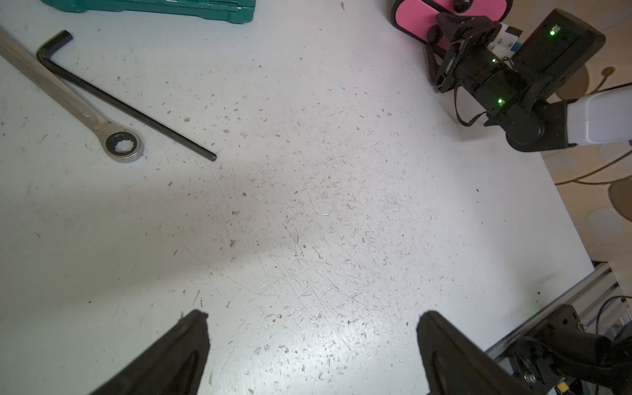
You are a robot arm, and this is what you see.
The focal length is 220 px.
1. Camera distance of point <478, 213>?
39.8 centimetres
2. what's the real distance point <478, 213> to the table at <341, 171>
27.5 centimetres
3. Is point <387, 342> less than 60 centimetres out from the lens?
yes
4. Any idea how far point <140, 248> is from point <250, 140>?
16.1 centimetres
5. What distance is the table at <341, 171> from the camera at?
32.2 centimetres
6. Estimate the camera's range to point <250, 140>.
28.5 centimetres
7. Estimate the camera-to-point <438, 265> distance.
33.8 centimetres
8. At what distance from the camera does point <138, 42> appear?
26.9 centimetres
